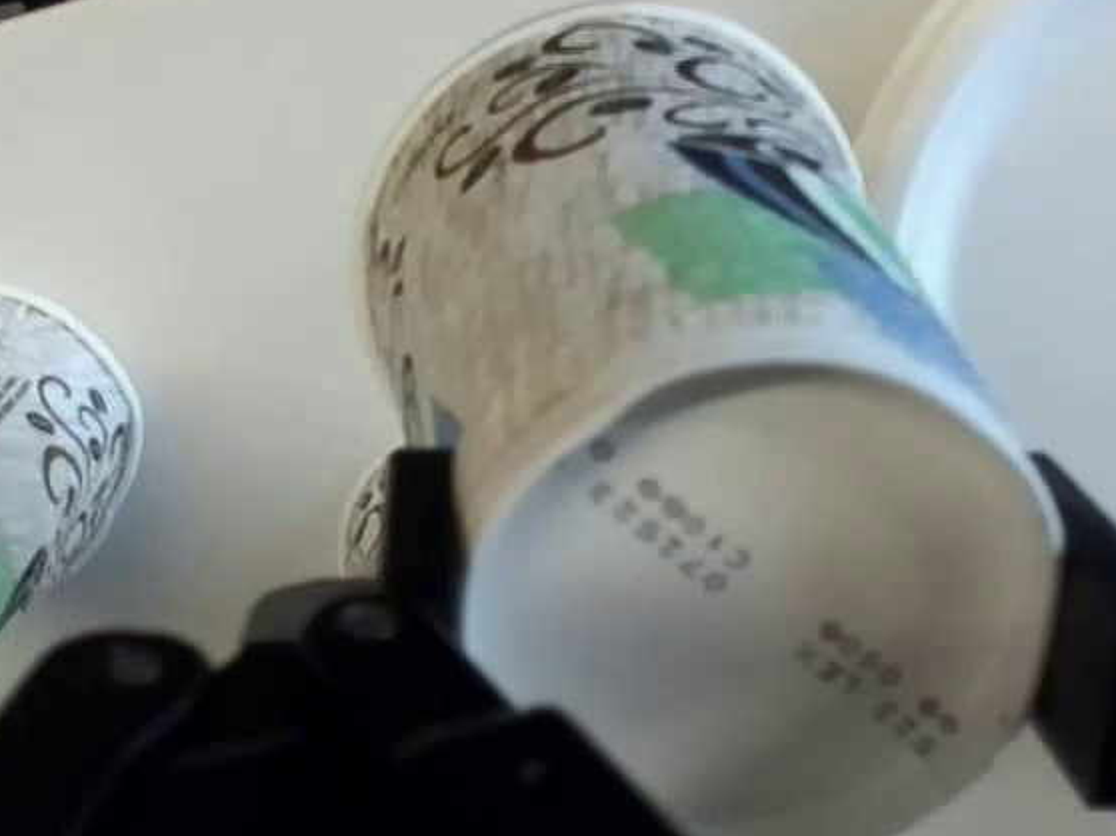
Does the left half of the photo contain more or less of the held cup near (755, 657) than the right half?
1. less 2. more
1.

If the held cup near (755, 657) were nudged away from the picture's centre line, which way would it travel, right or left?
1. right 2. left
1.

